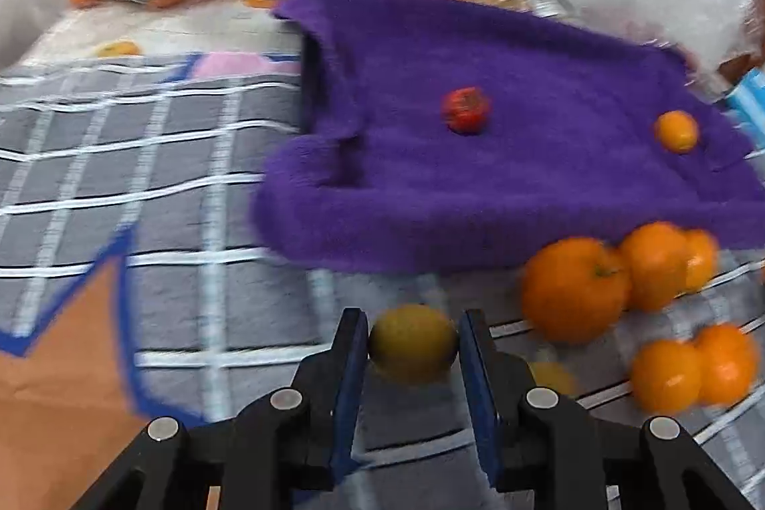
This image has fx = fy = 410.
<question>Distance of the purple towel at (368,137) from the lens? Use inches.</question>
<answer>8.0 inches, roughly.</answer>
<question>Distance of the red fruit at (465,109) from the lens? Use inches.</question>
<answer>8.4 inches, roughly.</answer>
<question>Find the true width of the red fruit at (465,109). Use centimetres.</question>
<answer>I'd put it at 2.6 centimetres.</answer>
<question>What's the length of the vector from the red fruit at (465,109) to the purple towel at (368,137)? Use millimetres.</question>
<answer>roughly 54 millimetres</answer>
